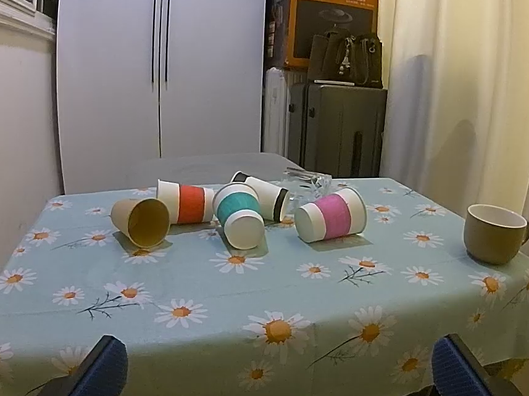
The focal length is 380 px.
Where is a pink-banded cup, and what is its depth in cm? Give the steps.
Position in the image: (330, 215)
Edge pixels: (296, 224), (365, 207)
Apparent span = √((365 − 296)² + (224 − 207)²) = 71 px
Actual span ≈ 10.7 cm
Distance = focal length × actual span ÷ apparent span = 380 × 10.7 ÷ 71 = 57.3 cm
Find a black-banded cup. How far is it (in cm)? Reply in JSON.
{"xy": [268, 197], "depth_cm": 60.6}
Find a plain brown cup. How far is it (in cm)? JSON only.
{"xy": [141, 222], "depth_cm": 51.2}
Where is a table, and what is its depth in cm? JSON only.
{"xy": [218, 375], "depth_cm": 35.6}
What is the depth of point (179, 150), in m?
1.784
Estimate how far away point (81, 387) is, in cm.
8.1
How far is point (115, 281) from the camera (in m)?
0.429
